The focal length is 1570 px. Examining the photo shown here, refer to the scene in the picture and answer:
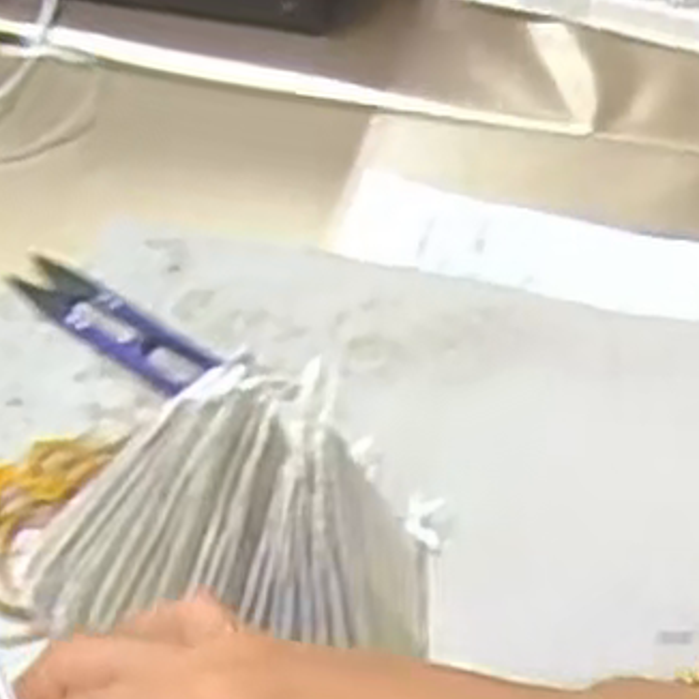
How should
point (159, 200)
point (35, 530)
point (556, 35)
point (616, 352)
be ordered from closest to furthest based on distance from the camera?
point (35, 530)
point (616, 352)
point (159, 200)
point (556, 35)

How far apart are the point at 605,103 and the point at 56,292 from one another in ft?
0.779

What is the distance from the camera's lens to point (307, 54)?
0.660m

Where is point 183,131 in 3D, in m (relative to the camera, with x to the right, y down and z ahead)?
(-0.066, -0.087, 0.623)

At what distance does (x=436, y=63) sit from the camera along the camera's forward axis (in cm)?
66.2

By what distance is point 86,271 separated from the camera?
553mm

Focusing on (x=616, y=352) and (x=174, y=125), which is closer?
(x=616, y=352)

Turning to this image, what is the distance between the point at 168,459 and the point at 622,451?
0.517 feet

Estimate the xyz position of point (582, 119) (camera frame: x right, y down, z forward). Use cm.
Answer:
(9.3, -9.3, 63.2)

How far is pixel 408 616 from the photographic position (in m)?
0.448

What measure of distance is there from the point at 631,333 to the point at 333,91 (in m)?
0.180

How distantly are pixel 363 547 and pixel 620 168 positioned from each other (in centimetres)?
23.3

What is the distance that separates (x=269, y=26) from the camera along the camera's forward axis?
2.179ft

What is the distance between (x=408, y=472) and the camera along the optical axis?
503 millimetres

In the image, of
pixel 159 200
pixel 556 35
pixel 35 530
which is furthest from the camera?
pixel 556 35

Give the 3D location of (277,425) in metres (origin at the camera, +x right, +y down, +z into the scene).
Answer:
(-0.020, 0.021, 0.441)

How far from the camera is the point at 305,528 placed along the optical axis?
0.424 metres

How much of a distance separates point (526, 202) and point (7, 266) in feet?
0.640

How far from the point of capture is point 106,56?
66.2cm

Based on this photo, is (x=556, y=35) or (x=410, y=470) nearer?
(x=410, y=470)

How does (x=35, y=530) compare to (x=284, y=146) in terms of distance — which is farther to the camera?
(x=284, y=146)

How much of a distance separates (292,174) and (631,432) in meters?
0.180

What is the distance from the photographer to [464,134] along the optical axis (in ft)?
2.071
